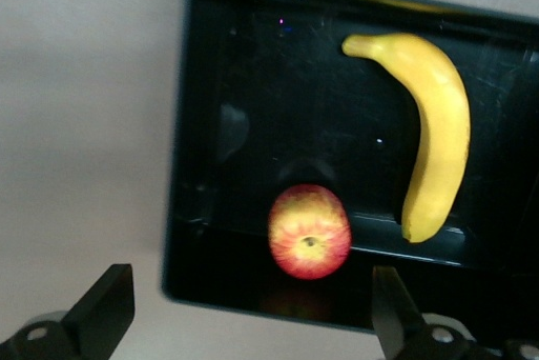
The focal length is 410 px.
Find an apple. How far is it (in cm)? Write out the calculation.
Pixel: (309, 226)
Opposite edges: (309, 184), (309, 279)
Size in pixels = 279 - 184 = 95 px
Actual size ≈ 7.8 cm
Depth = focal length × actual size / size in pixels = 410 × 7.8 / 95 = 33.7 cm
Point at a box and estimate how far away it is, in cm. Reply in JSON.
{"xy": [278, 111], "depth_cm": 36.1}
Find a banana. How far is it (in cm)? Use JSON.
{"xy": [412, 58], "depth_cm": 31.2}
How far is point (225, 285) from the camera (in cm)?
33.0
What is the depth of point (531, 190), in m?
0.370
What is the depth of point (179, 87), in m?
0.260
